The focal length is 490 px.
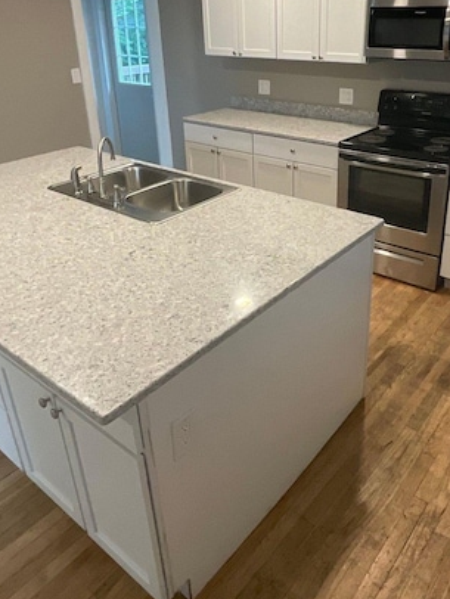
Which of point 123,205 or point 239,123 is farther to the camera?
point 239,123

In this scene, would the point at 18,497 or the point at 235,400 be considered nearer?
the point at 235,400

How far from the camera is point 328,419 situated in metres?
2.06

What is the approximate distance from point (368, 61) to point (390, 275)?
1.46m

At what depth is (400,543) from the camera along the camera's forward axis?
5.75 ft

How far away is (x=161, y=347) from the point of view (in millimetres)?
1203

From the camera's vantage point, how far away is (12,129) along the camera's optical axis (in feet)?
12.6

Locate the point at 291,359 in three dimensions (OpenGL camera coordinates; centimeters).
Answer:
(23, -18, -166)

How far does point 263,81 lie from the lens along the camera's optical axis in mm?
3954

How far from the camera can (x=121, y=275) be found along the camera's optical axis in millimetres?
1528

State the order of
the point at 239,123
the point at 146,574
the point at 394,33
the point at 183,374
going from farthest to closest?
the point at 239,123 → the point at 394,33 → the point at 146,574 → the point at 183,374

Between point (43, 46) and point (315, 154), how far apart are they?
236cm

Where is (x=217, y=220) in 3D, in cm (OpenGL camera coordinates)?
(-2, 32, -185)

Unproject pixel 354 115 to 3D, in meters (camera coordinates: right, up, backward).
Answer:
(1.01, 1.44, -3.50)

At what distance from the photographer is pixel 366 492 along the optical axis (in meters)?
1.93

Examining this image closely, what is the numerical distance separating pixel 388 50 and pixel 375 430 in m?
2.25

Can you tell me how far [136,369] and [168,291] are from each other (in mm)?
340

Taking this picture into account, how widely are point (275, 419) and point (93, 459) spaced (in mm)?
577

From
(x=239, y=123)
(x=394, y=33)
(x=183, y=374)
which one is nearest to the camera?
(x=183, y=374)

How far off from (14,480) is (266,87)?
10.9 ft

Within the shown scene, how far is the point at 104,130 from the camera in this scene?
5.49 meters

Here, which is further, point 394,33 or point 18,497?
point 394,33

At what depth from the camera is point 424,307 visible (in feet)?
9.60
